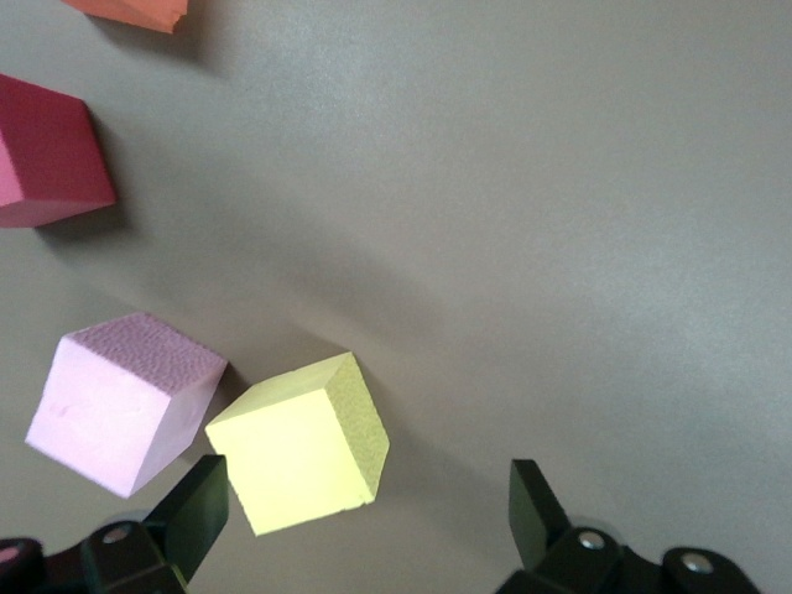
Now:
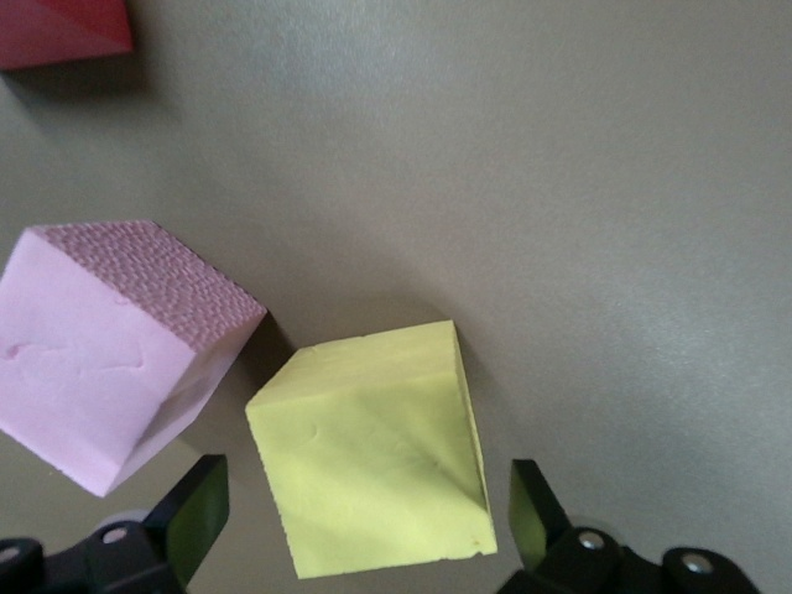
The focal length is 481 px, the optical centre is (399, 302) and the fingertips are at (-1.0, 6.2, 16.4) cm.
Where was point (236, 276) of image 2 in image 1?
[205, 341]
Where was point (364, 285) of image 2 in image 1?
[290, 335]
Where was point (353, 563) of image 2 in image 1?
[288, 520]
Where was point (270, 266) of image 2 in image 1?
[225, 331]
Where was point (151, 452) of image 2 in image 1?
[161, 464]
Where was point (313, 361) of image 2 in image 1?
[256, 392]
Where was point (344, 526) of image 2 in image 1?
[279, 495]
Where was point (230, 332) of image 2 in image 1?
[197, 381]
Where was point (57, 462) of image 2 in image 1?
[98, 477]
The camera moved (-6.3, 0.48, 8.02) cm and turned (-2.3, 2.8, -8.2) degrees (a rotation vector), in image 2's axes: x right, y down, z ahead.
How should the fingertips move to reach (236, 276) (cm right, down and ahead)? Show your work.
Same point in image 1: (205, 341)
Lens distortion: small
With the camera's turn undone = (205, 341) rotated by (2.3, -2.8, 8.2) degrees = (175, 292)
Parallax in x = 175 − 236 = -61 px
Pixels from centre = 175 − 399 = -224 px
Depth = (focal length × move right − pixels from centre × move ahead) / parallax = (481 × (-6.3) − (-224) × 8.02) / (-61) = (-3030.3 − (-1796.48)) / (-61) = -1233.82 / (-61) = 20.2 cm
Right of the camera = (x − centre x) × depth / focal length = (236 − 399) × 20.2 / 481 = -6.8 cm
Down from the camera = (y − centre y) × depth / focal length = (276 − 302) × 20.2 / 481 = -1.1 cm
Offset = (right, down, depth) − fingertips = (-6.8, -1.1, 20.2) − (-1.0, 6.2, 16.4) = (-5.8, -7.3, 3.8) cm
Between the fingers? no
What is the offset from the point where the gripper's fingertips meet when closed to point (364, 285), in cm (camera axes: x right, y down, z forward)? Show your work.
Same point in image 1: (290, 335)
Lens distortion: small
With the camera's turn undone = (290, 335) rotated by (2.3, -2.8, 8.2) degrees = (263, 298)
Parallax in x = 263 − 364 = -101 px
Pixels from centre = 263 − 399 = -136 px
Depth = (focal length × move right − pixels from centre × move ahead) / parallax = (481 × (-6.3) − (-136) × 8.02) / (-101) = (-3030.3 − (-1090.72)) / (-101) = -1939.58 / (-101) = 19.2 cm
Right of the camera = (x − centre x) × depth / focal length = (364 − 399) × 19.2 / 481 = -1.4 cm
Down from the camera = (y − centre y) × depth / focal length = (285 − 302) × 19.2 / 481 = -0.7 cm
Offset = (right, down, depth) − fingertips = (-1.4, -0.7, 19.2) − (-1.0, 6.2, 16.4) = (-0.4, -6.9, 2.8) cm
Between the fingers? no
